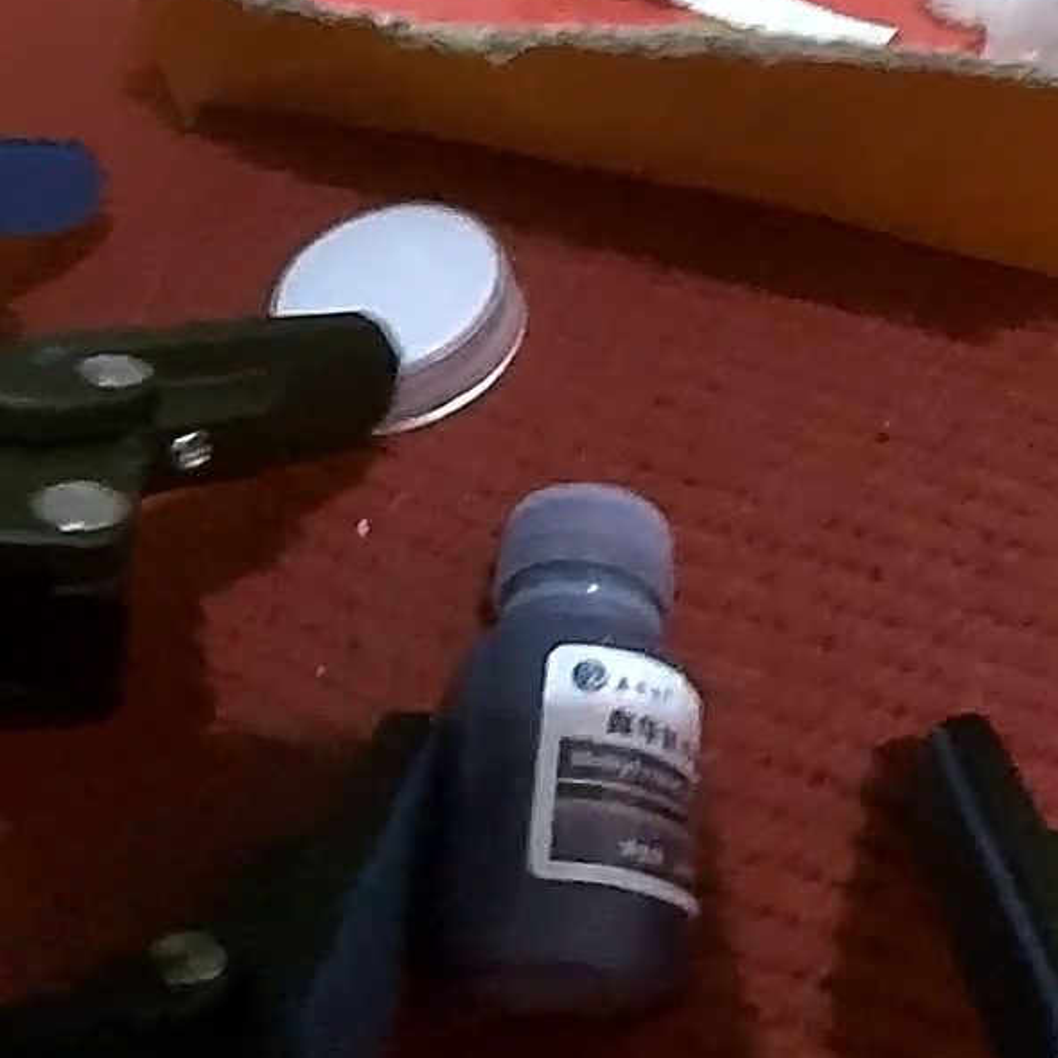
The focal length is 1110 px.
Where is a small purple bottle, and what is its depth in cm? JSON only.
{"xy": [563, 897], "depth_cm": 9.6}
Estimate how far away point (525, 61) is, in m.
0.15
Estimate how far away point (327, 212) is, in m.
0.20
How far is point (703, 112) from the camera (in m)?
0.15
